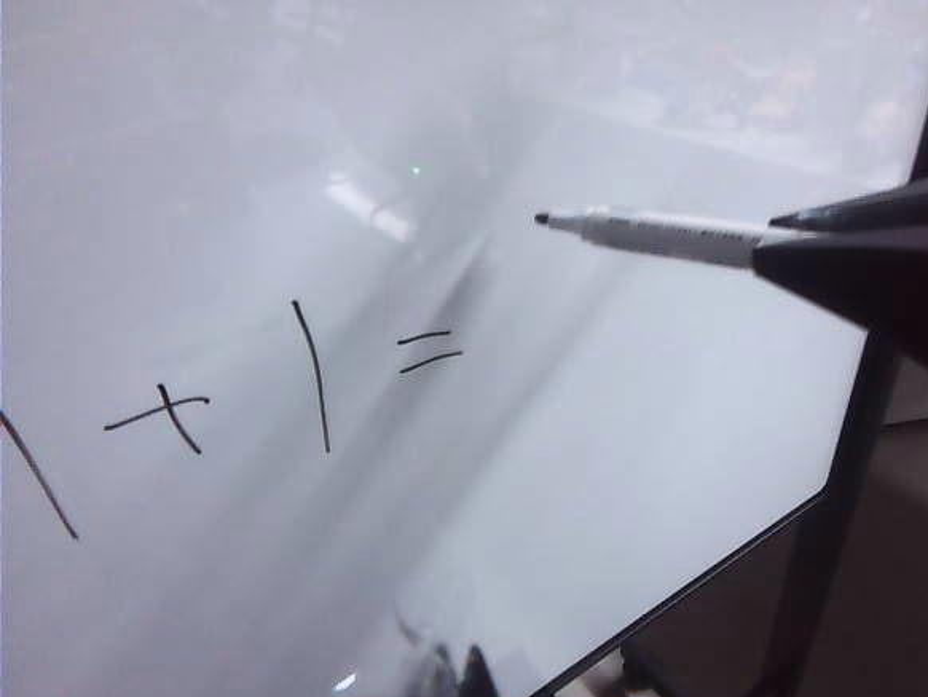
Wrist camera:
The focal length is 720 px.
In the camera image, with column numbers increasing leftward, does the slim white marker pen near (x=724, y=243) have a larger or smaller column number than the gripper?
Smaller.
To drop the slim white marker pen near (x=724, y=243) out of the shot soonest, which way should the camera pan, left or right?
Left.
